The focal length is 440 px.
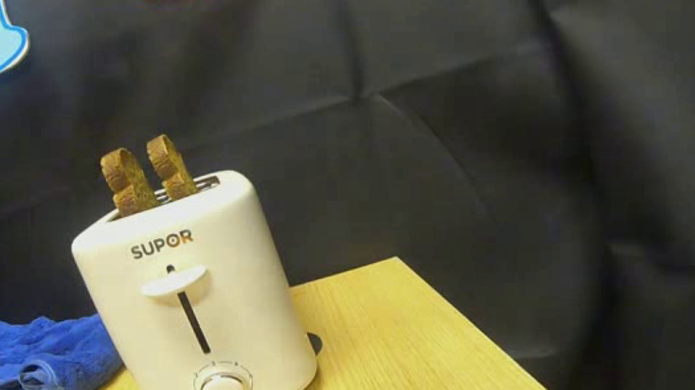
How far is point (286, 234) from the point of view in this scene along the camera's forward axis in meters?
0.49

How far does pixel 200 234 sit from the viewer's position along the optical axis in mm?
216

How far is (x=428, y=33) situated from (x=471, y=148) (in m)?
0.15

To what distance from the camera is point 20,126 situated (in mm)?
365

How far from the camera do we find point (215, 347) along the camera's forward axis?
223mm

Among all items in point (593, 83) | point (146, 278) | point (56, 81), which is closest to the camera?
point (146, 278)

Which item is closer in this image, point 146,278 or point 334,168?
point 146,278

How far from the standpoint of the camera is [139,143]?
42.2cm

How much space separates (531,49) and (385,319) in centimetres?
33.0

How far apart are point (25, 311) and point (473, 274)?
0.56 m

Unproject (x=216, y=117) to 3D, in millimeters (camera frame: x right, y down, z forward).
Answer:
(-143, -101, 447)

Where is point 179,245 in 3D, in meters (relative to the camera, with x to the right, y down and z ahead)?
(-0.089, 0.030, 0.211)

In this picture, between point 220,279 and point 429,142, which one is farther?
point 429,142

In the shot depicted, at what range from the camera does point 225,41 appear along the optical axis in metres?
0.44

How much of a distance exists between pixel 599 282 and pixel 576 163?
151 mm

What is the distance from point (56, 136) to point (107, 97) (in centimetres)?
7.9

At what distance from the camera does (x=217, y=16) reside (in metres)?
0.43

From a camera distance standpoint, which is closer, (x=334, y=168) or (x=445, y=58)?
(x=445, y=58)

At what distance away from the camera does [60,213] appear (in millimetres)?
396

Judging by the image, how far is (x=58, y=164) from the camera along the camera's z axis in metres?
0.39

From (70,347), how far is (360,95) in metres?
0.45

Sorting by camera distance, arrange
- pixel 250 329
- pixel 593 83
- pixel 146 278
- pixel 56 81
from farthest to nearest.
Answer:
pixel 56 81 → pixel 593 83 → pixel 250 329 → pixel 146 278

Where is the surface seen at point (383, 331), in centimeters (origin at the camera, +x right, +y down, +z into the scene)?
(3.3, 12.5, 32.8)
